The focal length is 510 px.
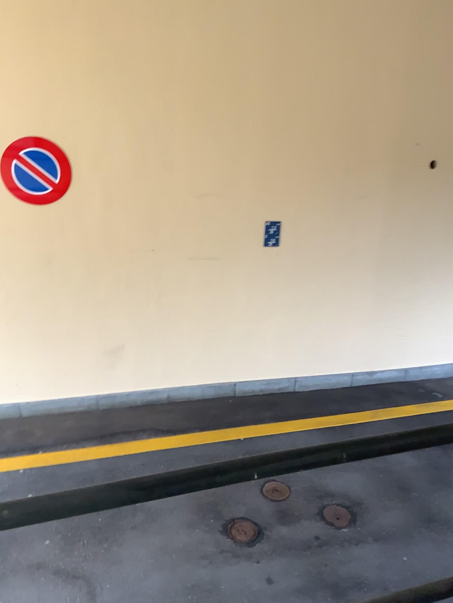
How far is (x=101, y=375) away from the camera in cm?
445

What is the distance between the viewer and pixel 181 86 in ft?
12.6

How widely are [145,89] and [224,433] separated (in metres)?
2.84

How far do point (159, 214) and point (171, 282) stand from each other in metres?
0.59

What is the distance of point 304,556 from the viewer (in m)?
3.08

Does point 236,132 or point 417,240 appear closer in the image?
point 236,132

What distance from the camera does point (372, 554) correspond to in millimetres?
3118

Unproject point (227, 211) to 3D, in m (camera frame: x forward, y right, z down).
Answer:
(4.27, 0.01, -0.75)

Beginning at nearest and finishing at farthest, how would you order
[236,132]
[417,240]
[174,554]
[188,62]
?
[174,554]
[188,62]
[236,132]
[417,240]

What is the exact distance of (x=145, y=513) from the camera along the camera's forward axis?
3.40 metres

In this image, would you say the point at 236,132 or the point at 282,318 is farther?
the point at 282,318

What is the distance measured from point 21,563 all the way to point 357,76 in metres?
4.19

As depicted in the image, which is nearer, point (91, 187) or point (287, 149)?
point (91, 187)

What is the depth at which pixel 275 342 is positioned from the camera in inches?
188

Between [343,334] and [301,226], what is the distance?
3.83 ft

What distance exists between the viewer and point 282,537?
3.21m

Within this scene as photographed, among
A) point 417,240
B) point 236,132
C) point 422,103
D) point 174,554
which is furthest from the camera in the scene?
point 417,240

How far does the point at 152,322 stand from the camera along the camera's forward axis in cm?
442

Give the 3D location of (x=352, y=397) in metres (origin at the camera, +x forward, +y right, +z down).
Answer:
(4.87, 1.20, 0.91)

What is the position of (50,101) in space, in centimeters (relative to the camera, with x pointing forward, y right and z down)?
(365, -126, -144)

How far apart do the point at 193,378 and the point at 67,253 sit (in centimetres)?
158

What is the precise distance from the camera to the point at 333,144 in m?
4.30

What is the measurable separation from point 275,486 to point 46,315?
2.24m
